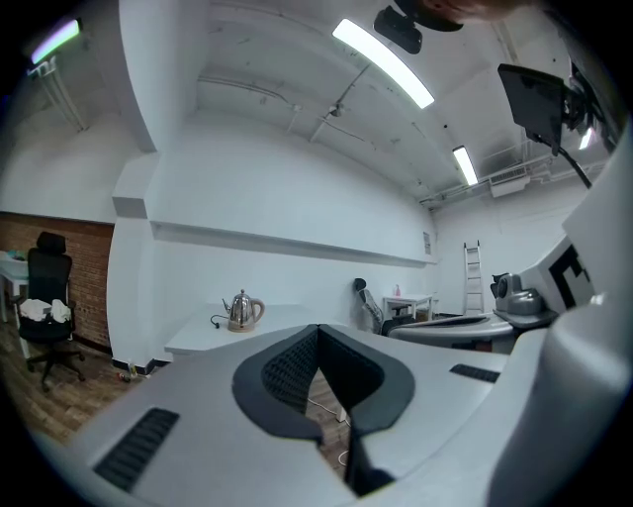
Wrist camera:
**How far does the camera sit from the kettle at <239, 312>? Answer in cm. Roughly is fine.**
77 centimetres

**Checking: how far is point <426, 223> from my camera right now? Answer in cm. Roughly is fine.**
347 centimetres

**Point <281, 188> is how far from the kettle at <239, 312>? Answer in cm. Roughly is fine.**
137 centimetres

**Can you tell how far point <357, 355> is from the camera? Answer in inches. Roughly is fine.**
3 inches

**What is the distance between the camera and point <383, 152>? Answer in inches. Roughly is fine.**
80 inches

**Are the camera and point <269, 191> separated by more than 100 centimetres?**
yep

